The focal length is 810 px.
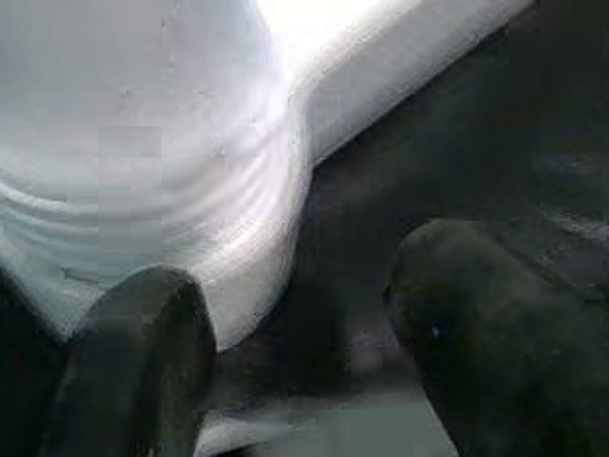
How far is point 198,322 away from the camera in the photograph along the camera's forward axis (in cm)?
8.6

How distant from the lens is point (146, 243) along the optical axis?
3.97 inches

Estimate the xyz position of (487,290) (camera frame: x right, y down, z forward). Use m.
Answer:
(0.018, 0.006, 0.083)

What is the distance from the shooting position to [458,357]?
8.4cm

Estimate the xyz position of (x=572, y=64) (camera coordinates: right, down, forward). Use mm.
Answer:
(61, -38, 188)

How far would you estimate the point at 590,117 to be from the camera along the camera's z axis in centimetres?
18.1

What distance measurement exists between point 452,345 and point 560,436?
20 millimetres

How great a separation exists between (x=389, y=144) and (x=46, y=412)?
12.0cm

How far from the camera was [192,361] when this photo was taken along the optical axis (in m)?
0.083

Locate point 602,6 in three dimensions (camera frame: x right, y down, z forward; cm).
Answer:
(7.1, -5.3, 19.5)

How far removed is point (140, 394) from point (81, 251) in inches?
1.47

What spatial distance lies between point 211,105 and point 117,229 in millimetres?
19

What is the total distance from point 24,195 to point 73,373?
31 millimetres

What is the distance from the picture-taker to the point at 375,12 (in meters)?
0.129

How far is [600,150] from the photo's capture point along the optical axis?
0.176m

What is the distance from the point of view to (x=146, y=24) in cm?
7.9

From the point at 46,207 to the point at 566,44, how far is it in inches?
5.48

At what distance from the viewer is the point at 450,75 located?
185 millimetres
